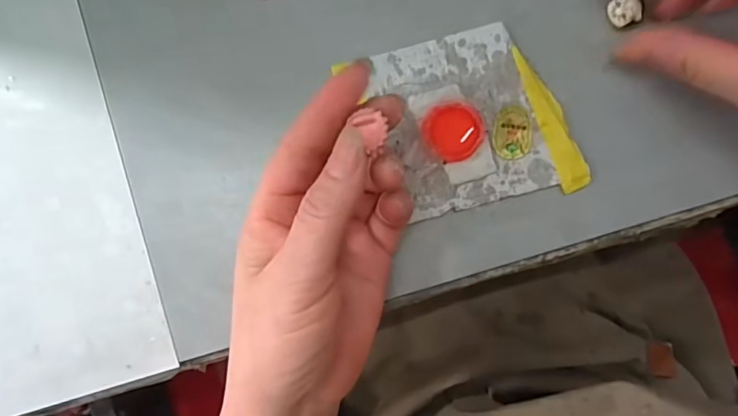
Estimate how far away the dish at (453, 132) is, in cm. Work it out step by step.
Opposite edges: (421, 132), (485, 132)
Real size ≈ 3.3 cm
Size in the image = 485 − 421 = 64 px
Focal length ≈ 480 px
Distance = focal length × real size / size in the image = 480 × 3.3 / 64 = 24.8 cm
